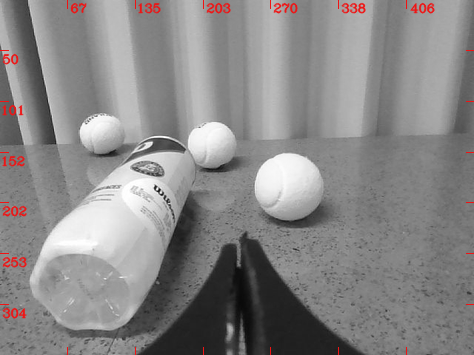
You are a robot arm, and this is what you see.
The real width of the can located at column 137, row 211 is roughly 6.6 cm.
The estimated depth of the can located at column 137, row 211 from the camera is 25.0 cm.
